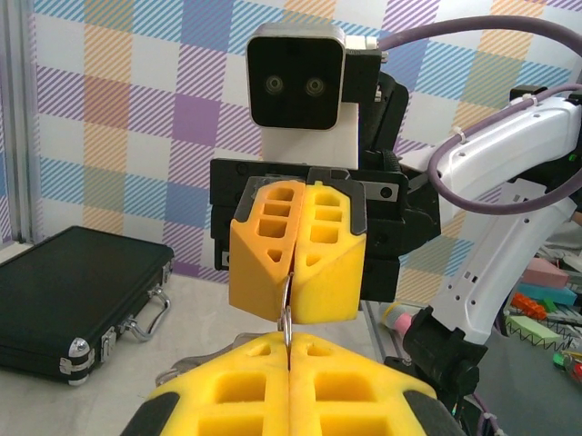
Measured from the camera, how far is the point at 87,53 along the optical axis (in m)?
0.66

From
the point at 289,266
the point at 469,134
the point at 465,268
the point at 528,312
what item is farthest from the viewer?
the point at 528,312

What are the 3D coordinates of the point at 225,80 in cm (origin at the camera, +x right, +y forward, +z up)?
(-11.3, 67.1, 26.2)

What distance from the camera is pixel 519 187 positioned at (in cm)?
40.8

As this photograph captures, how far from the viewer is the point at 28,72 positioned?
0.67 m

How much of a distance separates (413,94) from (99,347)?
0.66m

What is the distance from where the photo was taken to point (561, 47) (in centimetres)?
63.9

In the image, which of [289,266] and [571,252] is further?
[571,252]

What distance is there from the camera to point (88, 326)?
435mm

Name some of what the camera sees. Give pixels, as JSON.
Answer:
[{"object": "keyring", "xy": [286, 313]}]

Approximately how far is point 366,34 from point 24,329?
2.230ft

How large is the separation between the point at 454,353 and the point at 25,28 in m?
0.87

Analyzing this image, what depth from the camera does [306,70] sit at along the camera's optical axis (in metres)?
0.15

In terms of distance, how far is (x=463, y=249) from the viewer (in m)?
0.76

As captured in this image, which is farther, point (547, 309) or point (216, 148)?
point (547, 309)

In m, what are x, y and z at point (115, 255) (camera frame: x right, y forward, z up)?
(-0.289, 0.606, -0.062)

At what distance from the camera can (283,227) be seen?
132mm

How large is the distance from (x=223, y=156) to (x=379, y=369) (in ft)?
2.23
